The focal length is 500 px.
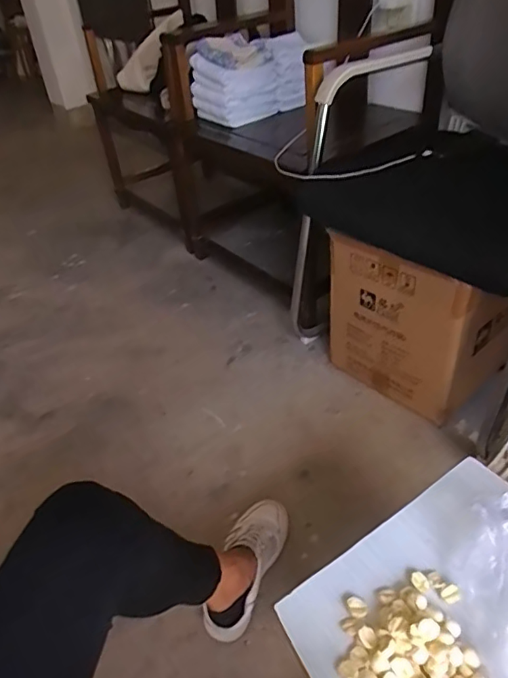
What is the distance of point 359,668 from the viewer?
40.9 cm

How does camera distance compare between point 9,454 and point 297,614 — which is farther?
point 9,454

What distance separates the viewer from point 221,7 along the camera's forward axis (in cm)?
184.8

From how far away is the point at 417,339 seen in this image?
990 mm

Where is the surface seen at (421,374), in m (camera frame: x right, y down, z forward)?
(0.341, 0.072, 1.031)

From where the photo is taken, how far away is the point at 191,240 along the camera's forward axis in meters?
1.742

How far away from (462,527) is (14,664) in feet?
1.420

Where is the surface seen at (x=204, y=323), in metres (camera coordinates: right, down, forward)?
(-0.142, -0.044, 1.445)

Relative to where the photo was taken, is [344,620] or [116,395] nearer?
[344,620]

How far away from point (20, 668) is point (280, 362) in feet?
3.062

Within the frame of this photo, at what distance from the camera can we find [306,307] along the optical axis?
4.223ft

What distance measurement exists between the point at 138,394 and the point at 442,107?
1017 mm

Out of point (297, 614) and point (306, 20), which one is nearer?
point (297, 614)

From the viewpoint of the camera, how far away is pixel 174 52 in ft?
4.539

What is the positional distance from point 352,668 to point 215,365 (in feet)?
2.994

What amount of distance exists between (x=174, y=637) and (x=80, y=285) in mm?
1197

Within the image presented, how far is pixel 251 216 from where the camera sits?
1.802m

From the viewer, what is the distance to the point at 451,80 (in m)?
1.150

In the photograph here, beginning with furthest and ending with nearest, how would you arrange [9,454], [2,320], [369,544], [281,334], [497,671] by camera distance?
[2,320]
[281,334]
[9,454]
[369,544]
[497,671]

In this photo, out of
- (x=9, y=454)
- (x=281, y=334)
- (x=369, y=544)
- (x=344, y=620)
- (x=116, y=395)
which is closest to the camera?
(x=344, y=620)

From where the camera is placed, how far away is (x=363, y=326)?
1.091 meters

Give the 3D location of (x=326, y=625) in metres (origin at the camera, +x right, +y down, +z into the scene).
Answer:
(0.064, 0.253, 0.447)

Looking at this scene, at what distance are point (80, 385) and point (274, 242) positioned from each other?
2.876 ft
